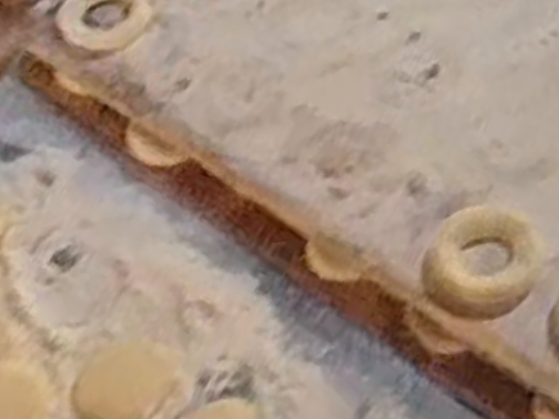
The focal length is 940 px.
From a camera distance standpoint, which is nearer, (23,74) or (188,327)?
(188,327)

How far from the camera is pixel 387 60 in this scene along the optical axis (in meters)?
0.69

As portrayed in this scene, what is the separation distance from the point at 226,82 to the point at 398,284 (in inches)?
7.95

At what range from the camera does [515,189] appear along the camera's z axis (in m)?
0.60

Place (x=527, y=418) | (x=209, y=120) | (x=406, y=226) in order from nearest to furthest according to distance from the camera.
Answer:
(x=527, y=418) → (x=406, y=226) → (x=209, y=120)

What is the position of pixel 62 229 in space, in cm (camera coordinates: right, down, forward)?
(-14.0, 1.2, 67.0)

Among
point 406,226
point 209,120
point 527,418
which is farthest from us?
point 209,120

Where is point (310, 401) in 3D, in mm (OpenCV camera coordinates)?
(20, 113, 579)

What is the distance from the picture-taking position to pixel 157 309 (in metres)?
0.62

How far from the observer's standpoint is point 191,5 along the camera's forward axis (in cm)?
72.6

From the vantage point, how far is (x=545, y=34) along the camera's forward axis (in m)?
0.69

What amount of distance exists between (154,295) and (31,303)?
2.90 inches

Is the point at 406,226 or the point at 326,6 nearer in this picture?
the point at 406,226

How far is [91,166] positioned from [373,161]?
0.20m

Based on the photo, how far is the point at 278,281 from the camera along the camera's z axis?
0.62 m

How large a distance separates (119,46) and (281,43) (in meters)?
0.12

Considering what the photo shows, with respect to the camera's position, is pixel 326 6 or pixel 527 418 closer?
pixel 527 418

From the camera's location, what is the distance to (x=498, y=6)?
705 mm

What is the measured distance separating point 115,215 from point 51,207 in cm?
4.3

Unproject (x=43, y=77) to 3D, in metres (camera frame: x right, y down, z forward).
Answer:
(-0.167, -0.097, 0.723)

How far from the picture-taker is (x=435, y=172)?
0.62 metres

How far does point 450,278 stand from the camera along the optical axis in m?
0.58

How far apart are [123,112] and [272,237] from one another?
0.15m
